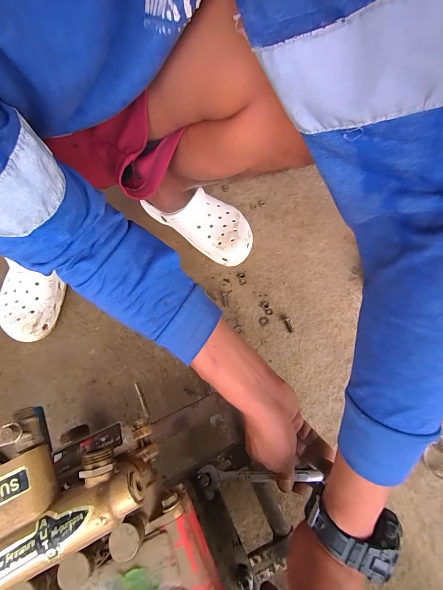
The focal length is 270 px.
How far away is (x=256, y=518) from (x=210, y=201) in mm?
548

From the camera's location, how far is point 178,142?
0.927 ft

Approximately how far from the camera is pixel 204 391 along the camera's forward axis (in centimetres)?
46.5

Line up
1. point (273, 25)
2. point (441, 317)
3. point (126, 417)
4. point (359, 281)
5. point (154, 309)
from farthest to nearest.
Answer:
point (359, 281) → point (126, 417) → point (154, 309) → point (441, 317) → point (273, 25)

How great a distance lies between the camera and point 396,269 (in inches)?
7.27

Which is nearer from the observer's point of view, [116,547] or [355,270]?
[116,547]

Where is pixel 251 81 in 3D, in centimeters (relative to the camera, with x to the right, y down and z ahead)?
(2.0, -14.2, 17.8)

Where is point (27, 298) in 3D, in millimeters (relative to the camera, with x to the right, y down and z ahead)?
(-356, 7, 491)

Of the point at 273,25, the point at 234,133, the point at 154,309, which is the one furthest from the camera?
the point at 154,309

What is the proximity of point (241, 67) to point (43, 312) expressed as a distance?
50.0 centimetres

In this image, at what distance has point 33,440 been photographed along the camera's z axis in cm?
18.4

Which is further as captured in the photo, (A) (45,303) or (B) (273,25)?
(A) (45,303)

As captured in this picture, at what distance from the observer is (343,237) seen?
0.555 meters

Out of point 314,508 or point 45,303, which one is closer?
point 314,508

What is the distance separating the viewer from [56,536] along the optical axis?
15.7 cm

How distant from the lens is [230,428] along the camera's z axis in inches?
14.80

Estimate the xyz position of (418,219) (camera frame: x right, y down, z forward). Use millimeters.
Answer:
(129, -50, 175)

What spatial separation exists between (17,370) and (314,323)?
0.558 m

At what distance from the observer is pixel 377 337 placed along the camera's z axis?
195mm

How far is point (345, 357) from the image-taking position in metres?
0.473

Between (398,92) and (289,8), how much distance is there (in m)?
0.070

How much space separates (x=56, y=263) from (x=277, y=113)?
0.770 feet

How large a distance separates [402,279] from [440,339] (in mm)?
43
